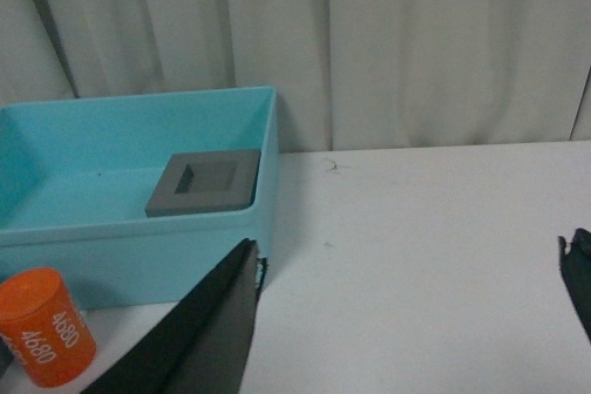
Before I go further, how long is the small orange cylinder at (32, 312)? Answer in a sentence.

End to end, the small orange cylinder at (32, 312) spans about 0.091 m.

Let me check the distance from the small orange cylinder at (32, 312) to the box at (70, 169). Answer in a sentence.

In the real scene, the small orange cylinder at (32, 312) and the box at (70, 169) are separated by 0.320 m, point to point.

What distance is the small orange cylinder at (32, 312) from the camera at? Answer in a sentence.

The estimated depth of the small orange cylinder at (32, 312) from the camera is 0.313 m.

